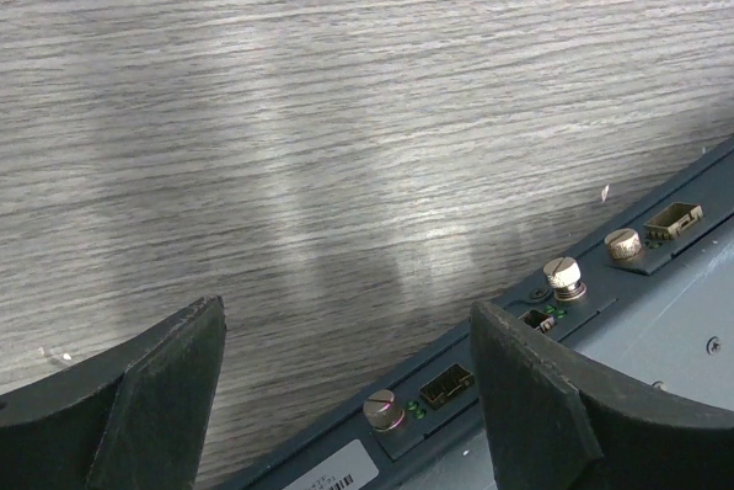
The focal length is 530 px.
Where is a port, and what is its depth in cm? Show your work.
Position in the image: (681, 214)
Endpoints: (649, 238), (696, 204)
Span in pixels = sqrt((696 - 649)**2 + (238 - 204)**2) = 58 px
True span ~ 1.9 cm
Distance from the camera = focal length * true span / span in pixels = 530 * 1.9 / 58 = 17.4 cm
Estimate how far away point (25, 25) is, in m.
0.133
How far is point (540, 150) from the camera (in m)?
0.182
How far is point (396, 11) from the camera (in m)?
0.161
